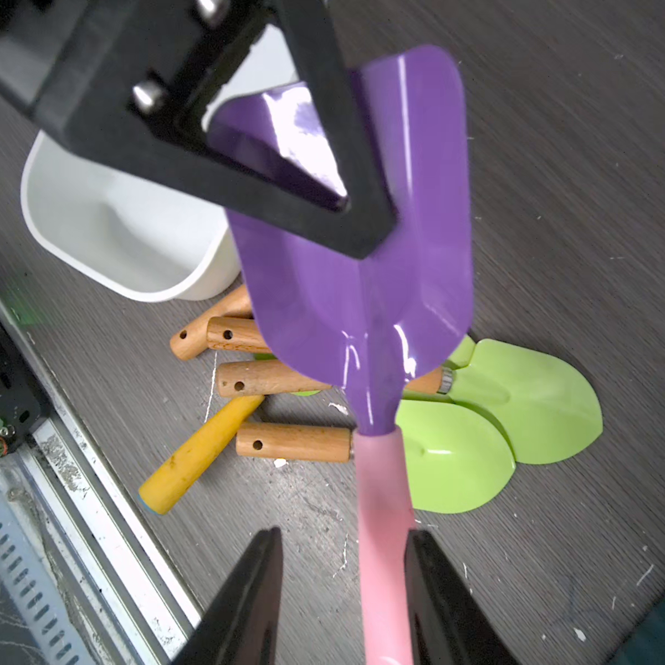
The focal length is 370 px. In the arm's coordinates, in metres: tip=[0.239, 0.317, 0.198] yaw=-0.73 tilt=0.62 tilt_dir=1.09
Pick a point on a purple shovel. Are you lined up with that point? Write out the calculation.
Purple shovel: pixel (364, 324)
Going straight down, the gripper lands at: (366, 514)
Gap right in the picture ≈ 0.001 m
Gap up in the picture ≈ 0.057 m
Picture right, in the arm's axes = (cos(yaw), sin(yaw)) = (cos(-0.73), sin(-0.73)) = (0.745, -0.667)
Picture up, in the arm's axes = (-sin(yaw), cos(yaw)) = (0.667, 0.745)
Move = gap right · picture right + gap up · picture up = 0.001 · (0.745, -0.667) + 0.057 · (0.667, 0.745) = (0.039, 0.042) m
Goal = tip + move = (0.239, 0.317) + (0.039, 0.042) = (0.278, 0.359) m
Length of the move = √(0.039² + 0.042²) = 0.057 m
Lined up (within 0.02 m)? 0.057 ≥ 0.02, so no
